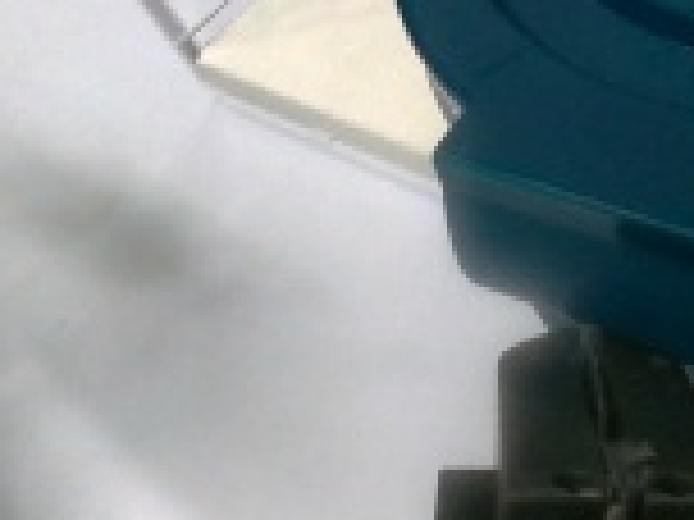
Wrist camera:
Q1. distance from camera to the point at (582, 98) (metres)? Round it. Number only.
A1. 0.10

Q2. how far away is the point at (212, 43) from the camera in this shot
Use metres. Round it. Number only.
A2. 0.29

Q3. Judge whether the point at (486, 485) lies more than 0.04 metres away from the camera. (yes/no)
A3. yes

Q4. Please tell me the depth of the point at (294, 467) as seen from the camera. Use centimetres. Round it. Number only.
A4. 19

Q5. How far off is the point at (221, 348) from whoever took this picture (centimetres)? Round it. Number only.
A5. 22

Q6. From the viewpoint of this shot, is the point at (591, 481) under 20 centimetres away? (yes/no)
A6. yes

